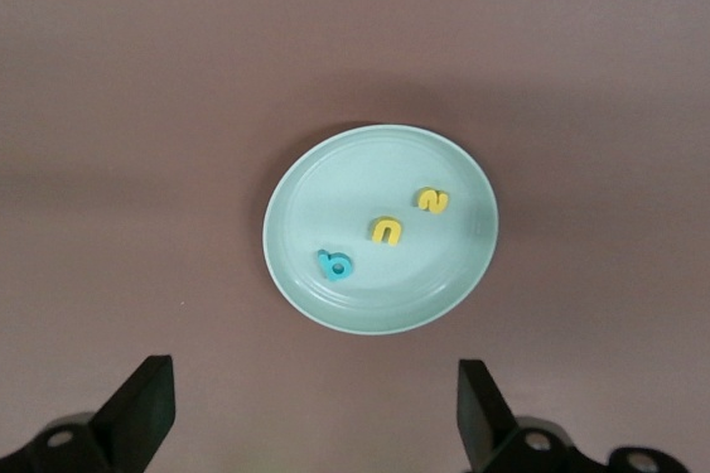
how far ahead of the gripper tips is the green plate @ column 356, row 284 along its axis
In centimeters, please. 27.8 centimeters
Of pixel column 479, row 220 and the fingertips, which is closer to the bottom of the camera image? the fingertips
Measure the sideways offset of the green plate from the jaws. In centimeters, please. 1.7 centimeters to the right
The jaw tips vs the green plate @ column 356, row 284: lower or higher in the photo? lower
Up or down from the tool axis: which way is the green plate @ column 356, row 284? down
